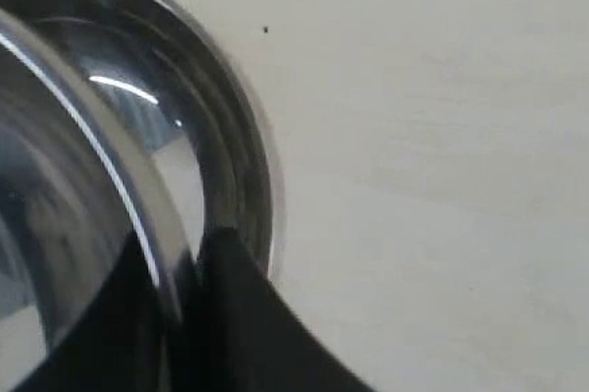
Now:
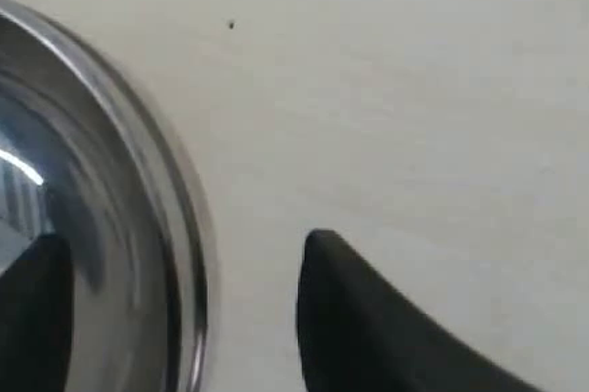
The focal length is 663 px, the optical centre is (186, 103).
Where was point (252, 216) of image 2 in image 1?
[296, 200]
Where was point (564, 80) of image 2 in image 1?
[575, 52]
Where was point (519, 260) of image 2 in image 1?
[547, 222]
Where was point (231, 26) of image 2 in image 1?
[265, 30]
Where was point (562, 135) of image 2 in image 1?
[578, 103]
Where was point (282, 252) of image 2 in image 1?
[326, 230]
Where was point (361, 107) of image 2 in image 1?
[388, 93]
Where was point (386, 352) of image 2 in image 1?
on the gripper
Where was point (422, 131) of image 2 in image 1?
[446, 110]
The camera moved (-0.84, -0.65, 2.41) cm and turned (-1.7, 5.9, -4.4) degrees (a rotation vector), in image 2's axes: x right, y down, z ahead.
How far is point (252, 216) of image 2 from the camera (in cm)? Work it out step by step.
Same point in image 1: (296, 200)
Lens distortion: small
With the camera's turn undone = (296, 200) rotated by (1.7, -5.9, 4.4) degrees = (220, 184)
Parallax in x = 220 - 252 = -32 px
Pixels from centre = 220 - 186 = 34 px
Depth = (focal length * move right - pixels from centre * move ahead) / parallax = (663 * (-0.84) - 34 * 2.41) / (-32) = (-556.92 - 81.94) / (-32) = -638.86 / (-32) = 20.0 cm
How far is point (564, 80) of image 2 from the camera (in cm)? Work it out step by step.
Same point in image 1: (575, 52)
Lens distortion: small
With the camera's turn undone = (575, 52) rotated by (1.7, -5.9, 4.4) degrees = (492, 61)
Parallax in x = 492 - 564 = -72 px
Pixels from centre = 492 - 186 = 306 px
Depth = (focal length * move right - pixels from centre * move ahead) / parallax = (663 * (-0.84) - 306 * 2.41) / (-72) = (-556.92 - 737.46) / (-72) = -1294.38 / (-72) = 18.0 cm
